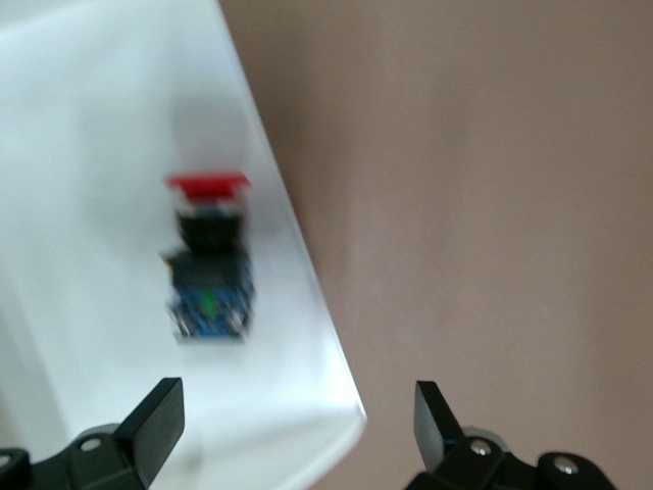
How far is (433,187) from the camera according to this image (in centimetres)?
35.6

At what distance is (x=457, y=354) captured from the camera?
372 mm

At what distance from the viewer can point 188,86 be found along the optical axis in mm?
201

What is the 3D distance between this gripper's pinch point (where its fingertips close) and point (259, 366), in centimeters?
5.7

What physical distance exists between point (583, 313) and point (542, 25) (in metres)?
0.265

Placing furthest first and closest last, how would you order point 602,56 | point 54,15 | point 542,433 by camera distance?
1. point 542,433
2. point 602,56
3. point 54,15

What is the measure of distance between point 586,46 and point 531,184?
128 mm

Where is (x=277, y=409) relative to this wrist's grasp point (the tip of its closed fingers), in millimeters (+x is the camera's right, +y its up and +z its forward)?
(-18, -30, 53)

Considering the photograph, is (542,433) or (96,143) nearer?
(96,143)

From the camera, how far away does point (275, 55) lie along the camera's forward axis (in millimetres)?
344

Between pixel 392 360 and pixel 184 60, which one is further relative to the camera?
pixel 392 360

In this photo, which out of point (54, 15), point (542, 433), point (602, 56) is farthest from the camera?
point (542, 433)

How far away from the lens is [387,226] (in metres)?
0.359

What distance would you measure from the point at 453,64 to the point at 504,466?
1.096ft

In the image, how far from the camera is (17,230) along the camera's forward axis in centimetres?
20.9

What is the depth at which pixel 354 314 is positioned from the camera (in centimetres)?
36.7

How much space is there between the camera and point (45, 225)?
0.209m

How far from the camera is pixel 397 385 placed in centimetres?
37.4

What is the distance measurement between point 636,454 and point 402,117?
0.396 metres

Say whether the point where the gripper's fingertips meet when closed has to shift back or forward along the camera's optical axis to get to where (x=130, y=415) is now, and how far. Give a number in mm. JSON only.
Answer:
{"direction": "back", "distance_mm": 43}

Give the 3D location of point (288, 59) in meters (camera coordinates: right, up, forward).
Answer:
(-0.036, 0.164, 0.344)

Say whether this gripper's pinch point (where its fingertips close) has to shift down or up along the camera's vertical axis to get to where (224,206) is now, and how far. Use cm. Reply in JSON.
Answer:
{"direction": "up", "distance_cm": 7.8}

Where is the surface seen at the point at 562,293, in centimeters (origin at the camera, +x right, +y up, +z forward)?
(21.9, -4.4, 36.7)

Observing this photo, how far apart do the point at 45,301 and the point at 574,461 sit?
0.247 meters

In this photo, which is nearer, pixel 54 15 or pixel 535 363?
pixel 54 15

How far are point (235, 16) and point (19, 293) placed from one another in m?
0.272

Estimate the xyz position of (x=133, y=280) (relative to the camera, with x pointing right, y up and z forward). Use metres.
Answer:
(-0.106, -0.018, 0.212)
